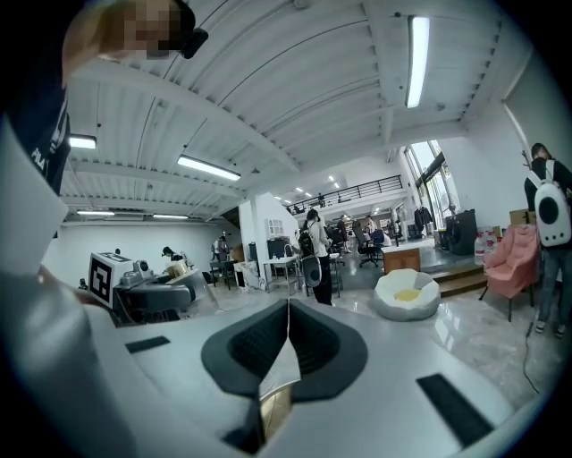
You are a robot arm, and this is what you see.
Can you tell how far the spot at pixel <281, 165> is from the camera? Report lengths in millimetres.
Approximately 2927 millimetres.

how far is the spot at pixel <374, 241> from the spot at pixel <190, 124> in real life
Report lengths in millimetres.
Approximately 4137 millimetres.

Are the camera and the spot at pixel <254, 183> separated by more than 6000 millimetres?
No.

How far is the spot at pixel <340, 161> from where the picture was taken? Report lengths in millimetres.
Approximately 2552 millimetres.

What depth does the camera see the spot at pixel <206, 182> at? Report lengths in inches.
Approximately 116.1 inches.

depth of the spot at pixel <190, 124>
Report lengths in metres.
Approximately 1.338 metres.

